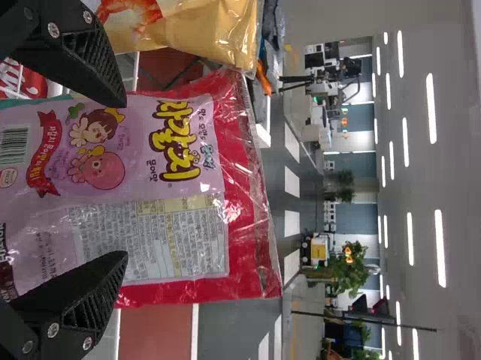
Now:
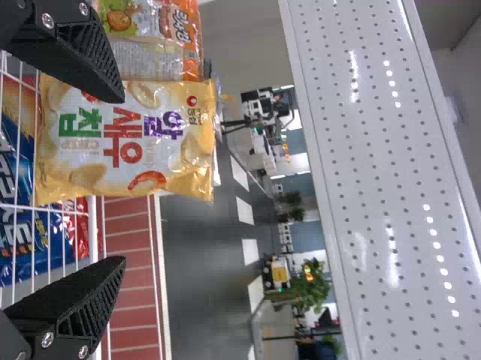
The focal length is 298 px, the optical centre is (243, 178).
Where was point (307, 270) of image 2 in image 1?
[348, 252]
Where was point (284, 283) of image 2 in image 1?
[321, 261]
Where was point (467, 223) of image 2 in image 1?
out of view
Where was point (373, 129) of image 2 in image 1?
out of view
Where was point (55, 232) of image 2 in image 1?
out of view
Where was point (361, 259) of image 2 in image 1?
out of view
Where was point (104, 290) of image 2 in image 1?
on the gripper
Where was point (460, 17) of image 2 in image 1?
out of view
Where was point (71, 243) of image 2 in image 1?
hidden
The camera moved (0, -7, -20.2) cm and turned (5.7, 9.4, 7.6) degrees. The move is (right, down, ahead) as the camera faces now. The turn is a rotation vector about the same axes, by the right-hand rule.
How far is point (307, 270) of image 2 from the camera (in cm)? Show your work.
In image 1: (348, 252)
Lens distortion: small
Corrected for the turn = (348, 252) rotated by (-5.7, -9.4, -7.6) degrees = (308, 269)
Shift in x = 308 - 307 = 1 px, too small to triangulate
Estimated depth ≈ 682.7 cm
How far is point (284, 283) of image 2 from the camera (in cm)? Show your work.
In image 1: (321, 261)
Lens distortion: small
Corrected for the turn = (321, 261) rotated by (-5.7, -9.4, -7.6) degrees = (284, 283)
Shift in x = 284 - 284 = 0 px, too small to triangulate
Estimated depth ≈ 646.7 cm
